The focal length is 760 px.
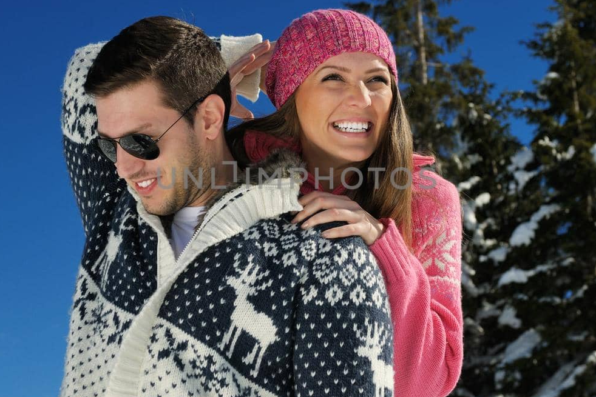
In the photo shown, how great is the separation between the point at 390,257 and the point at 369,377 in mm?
556

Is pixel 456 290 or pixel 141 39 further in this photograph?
pixel 456 290

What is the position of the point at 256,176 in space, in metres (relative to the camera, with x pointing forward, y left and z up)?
(1.95, 0.11, 0.06)

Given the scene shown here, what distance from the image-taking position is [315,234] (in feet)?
5.87

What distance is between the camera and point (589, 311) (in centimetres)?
1215

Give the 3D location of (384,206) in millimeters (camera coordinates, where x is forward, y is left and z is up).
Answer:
(2415, -275, -25)

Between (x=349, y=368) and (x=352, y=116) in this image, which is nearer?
(x=349, y=368)

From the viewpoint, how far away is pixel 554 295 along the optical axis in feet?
40.4

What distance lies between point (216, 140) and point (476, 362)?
1179cm

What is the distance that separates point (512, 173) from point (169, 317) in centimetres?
1215

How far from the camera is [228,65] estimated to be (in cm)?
254

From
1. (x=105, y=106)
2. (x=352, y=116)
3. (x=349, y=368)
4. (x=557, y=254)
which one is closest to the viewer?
(x=349, y=368)

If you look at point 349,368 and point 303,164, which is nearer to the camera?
point 349,368

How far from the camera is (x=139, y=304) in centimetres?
190

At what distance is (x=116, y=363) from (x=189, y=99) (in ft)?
2.37

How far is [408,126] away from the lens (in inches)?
101

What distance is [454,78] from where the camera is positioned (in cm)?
1385

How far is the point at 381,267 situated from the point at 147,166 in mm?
707

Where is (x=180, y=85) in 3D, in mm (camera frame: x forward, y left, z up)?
(2041, 318, 308)

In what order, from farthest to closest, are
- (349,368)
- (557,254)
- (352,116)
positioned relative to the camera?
(557,254)
(352,116)
(349,368)

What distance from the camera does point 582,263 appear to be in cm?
1238

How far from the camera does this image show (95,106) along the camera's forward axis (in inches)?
93.1

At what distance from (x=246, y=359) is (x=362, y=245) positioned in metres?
0.38
